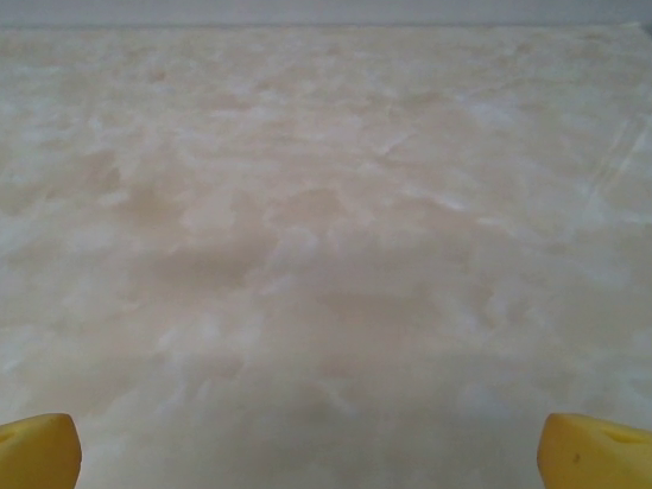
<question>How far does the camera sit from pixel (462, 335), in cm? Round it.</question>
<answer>19cm</answer>
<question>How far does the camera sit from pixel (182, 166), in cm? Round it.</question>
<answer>26cm</answer>
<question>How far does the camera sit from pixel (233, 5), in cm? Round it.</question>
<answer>41cm</answer>
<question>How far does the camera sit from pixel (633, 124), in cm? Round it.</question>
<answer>29cm</answer>
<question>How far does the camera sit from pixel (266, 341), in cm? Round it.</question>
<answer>19cm</answer>
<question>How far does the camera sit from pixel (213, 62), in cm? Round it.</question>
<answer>35cm</answer>
